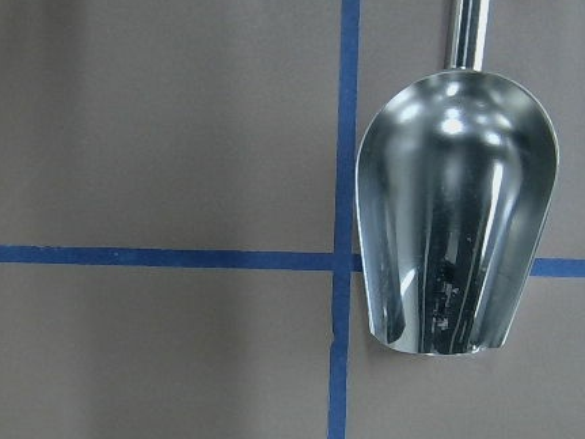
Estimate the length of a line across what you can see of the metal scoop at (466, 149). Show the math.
True size ≈ 9.4 cm
Opposite edges: (368, 128), (557, 169)
Apparent size = √((557 - 368)² + (169 - 128)²) = 193 px
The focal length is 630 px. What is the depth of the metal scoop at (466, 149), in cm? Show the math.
Distance from the camera = focal length · true size / apparent size = 630 · 9.4 / 193 = 30.7 cm
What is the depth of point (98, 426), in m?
0.358
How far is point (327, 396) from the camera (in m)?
0.352
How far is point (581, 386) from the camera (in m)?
0.346
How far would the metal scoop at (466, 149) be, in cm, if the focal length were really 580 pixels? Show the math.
Distance from the camera = focal length · true size / apparent size = 580 · 9.4 / 193 = 28.2 cm
